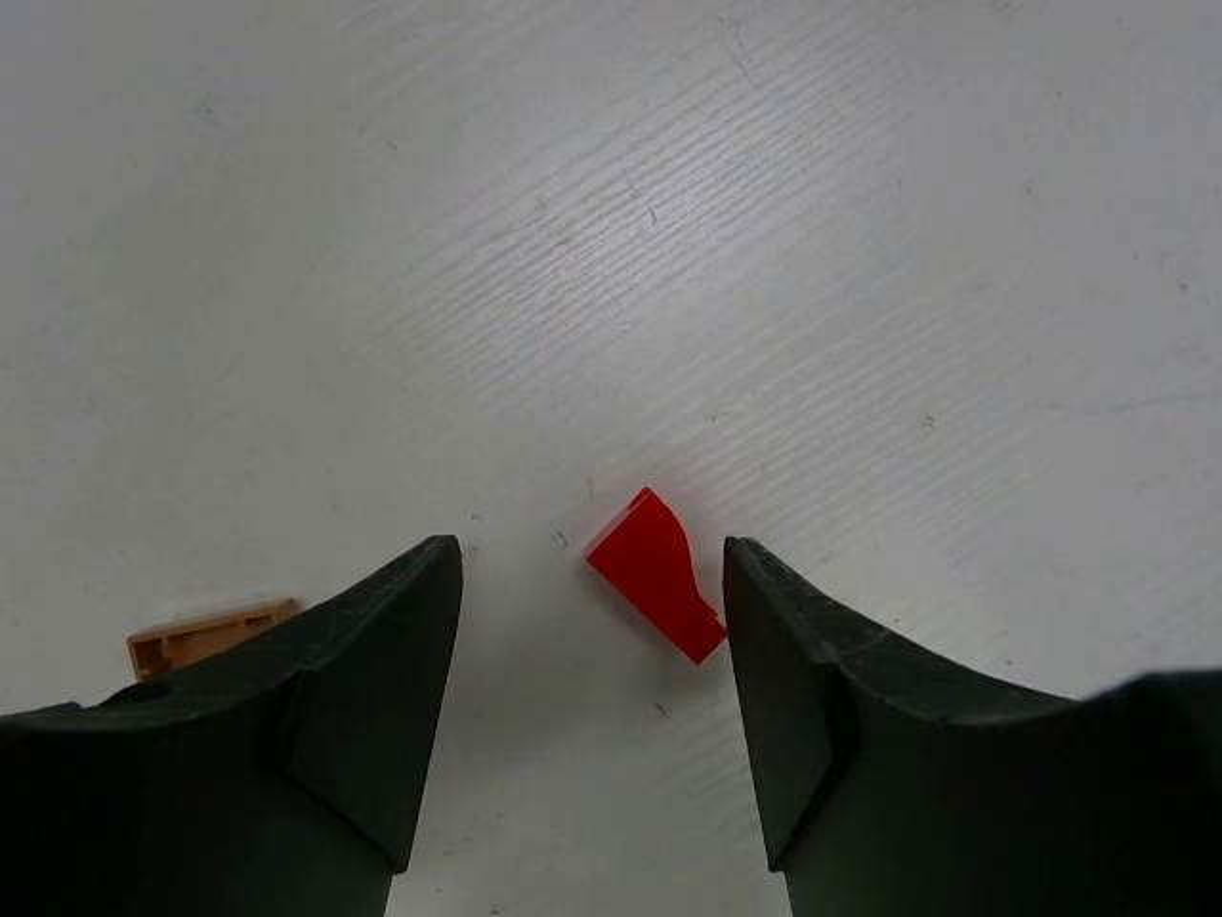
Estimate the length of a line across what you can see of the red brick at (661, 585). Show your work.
Real size ≈ 1.6 cm
Edge pixels: (637, 610), (693, 555)
Size in the image = sqrt((693 - 637)^2 + (610 - 555)^2) = 78 px
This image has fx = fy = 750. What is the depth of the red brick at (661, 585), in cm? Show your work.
Distance = focal length * real size / size in the image = 750 * 1.6 / 78 = 15.4 cm
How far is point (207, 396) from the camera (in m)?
0.16
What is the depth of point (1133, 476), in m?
0.17
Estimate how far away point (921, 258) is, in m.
0.16
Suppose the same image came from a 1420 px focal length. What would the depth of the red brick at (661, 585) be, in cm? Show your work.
Distance = focal length * real size / size in the image = 1420 * 1.6 / 78 = 29.1 cm
